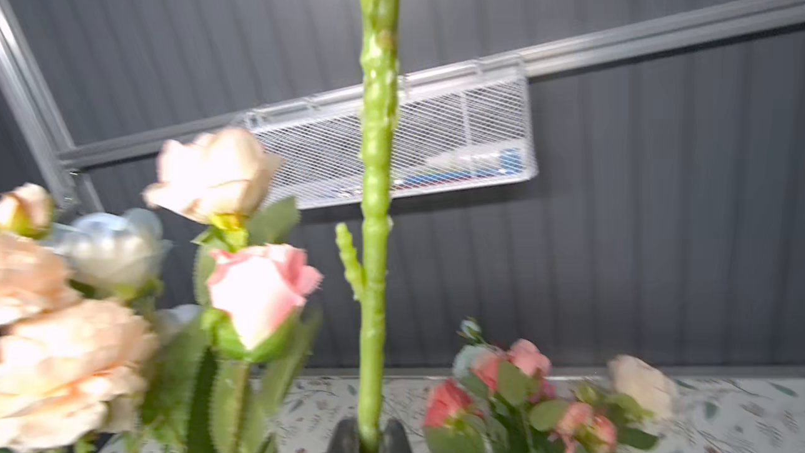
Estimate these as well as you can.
Prompt: Which side should I shove the bloom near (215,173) from, right or left, so it slides out of the frame across the closer side edge?
Response: Right.

Prompt: Which side, right or left, should the arm veer to deliberately nudge the bloom?
Response: Left.

